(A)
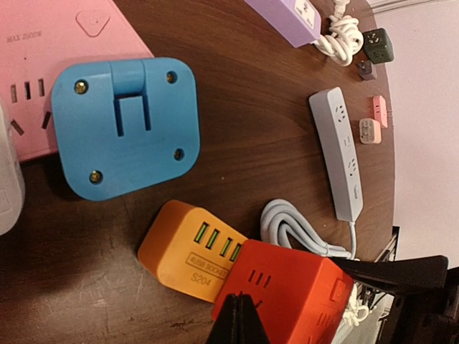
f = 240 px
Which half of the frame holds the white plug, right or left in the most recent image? Right.
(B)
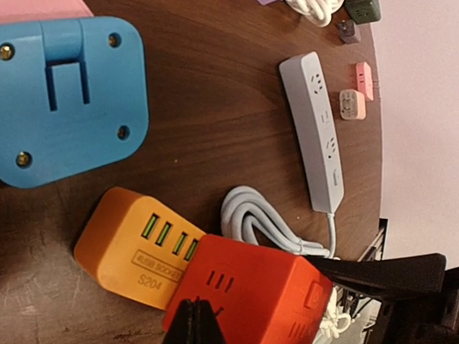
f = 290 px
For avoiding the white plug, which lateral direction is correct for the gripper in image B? Left.
